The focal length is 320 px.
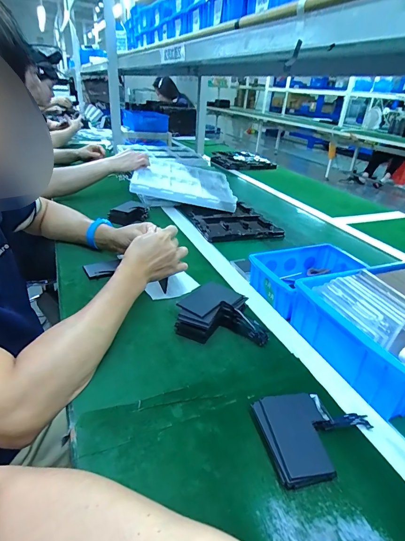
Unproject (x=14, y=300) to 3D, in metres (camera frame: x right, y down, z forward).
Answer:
(-0.356, 0.058, 0.610)

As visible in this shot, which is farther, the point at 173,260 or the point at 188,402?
the point at 173,260

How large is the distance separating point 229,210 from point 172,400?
710 mm

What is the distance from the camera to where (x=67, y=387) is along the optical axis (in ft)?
1.178

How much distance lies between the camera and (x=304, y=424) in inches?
13.50

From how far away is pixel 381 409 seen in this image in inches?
14.92

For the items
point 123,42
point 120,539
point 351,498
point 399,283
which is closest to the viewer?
point 120,539

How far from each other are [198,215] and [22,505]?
2.655 feet

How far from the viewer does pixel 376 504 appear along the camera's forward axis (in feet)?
0.984

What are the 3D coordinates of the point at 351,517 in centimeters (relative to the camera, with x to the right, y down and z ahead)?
(13.3, 22.0, 28.7)

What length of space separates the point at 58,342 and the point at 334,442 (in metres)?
0.324

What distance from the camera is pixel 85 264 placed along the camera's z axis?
0.640m

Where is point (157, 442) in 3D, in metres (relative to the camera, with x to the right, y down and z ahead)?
(-0.047, 0.178, 0.332)

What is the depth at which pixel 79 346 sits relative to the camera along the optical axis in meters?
0.368

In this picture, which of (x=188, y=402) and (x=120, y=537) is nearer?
(x=120, y=537)

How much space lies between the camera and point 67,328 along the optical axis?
38.5 centimetres

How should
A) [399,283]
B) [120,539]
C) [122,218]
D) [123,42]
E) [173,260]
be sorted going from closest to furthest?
[120,539] < [173,260] < [399,283] < [122,218] < [123,42]

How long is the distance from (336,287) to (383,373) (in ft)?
0.516

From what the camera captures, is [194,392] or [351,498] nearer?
[351,498]

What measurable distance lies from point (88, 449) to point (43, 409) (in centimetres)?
6.5

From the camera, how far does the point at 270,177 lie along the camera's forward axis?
161.2 centimetres

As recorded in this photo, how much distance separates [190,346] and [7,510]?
0.904ft

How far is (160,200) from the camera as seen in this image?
37.87 inches
